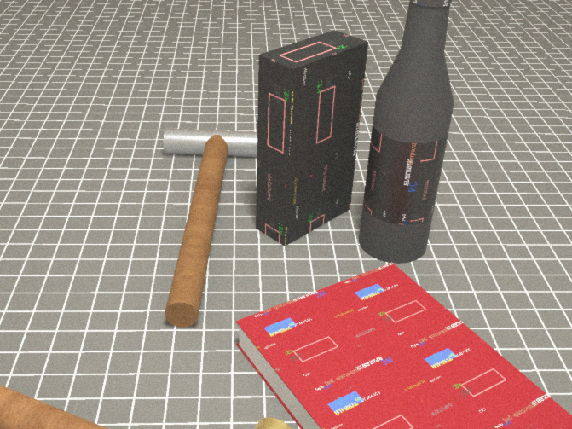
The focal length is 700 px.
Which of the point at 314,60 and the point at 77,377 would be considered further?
the point at 314,60

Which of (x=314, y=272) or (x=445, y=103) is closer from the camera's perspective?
(x=445, y=103)

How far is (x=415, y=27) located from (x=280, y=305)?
0.222 m

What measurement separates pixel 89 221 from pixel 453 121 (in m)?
0.443

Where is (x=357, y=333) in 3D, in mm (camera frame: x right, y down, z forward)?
(50, 84, 488)

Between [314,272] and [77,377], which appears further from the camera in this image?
[314,272]

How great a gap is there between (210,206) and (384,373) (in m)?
0.234

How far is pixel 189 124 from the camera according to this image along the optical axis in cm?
79.8

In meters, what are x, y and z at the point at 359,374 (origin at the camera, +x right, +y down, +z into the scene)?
(0.048, 0.105, 0.456)

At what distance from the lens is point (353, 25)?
1.108 metres

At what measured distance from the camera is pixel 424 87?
51.4 cm

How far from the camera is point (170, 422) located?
0.446m

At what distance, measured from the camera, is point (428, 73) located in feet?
1.680

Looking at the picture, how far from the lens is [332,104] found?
57.1cm

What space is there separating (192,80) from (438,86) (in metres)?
0.458

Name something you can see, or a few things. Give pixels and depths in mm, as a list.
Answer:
- bottle (410, 129): 526 mm
- book (410, 390): 447 mm
- hammer (200, 211): 604 mm
- box (308, 132): 564 mm

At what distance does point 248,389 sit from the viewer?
1.548ft

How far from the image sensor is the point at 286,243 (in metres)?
0.608
